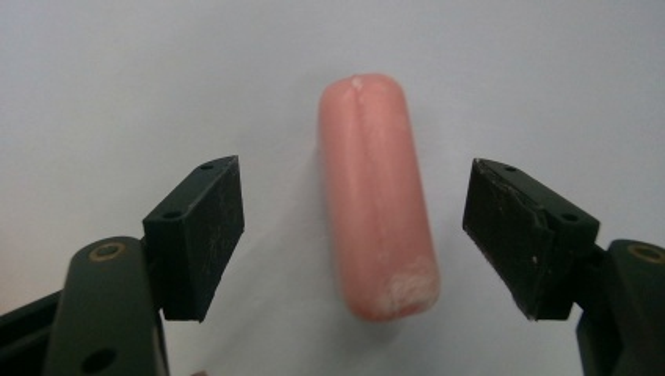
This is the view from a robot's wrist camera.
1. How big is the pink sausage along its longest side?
75 mm
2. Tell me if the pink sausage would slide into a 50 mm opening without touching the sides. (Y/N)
Y
